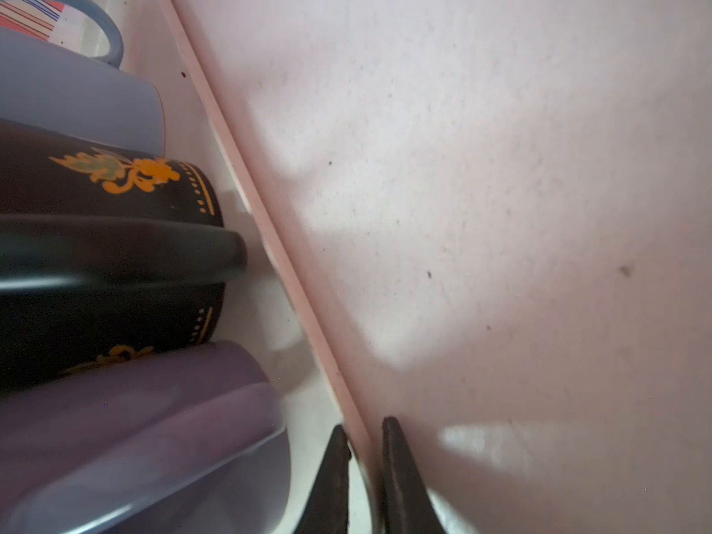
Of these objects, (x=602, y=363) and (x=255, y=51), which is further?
(x=255, y=51)

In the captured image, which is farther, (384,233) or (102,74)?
(102,74)

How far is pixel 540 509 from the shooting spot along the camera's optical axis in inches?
2.82

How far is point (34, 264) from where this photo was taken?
2.70 inches

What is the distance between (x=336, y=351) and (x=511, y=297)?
6.0 centimetres

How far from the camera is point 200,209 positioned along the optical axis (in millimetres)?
133

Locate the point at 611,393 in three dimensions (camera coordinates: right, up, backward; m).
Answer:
(0.055, -0.025, -0.063)

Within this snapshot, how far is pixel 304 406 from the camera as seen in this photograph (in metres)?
0.117

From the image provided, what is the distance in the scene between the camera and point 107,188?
115 millimetres

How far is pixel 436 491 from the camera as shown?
88 mm

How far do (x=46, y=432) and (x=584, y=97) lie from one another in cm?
15.7

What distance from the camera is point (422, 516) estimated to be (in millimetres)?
59

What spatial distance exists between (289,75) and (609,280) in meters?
0.118

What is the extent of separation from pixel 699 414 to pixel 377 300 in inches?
2.87

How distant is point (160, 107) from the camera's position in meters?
0.180

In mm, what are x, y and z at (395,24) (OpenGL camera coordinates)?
(12, 67, -87)

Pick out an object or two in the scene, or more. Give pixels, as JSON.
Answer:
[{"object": "purple mug", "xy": [113, 416]}]

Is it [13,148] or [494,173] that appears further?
[13,148]
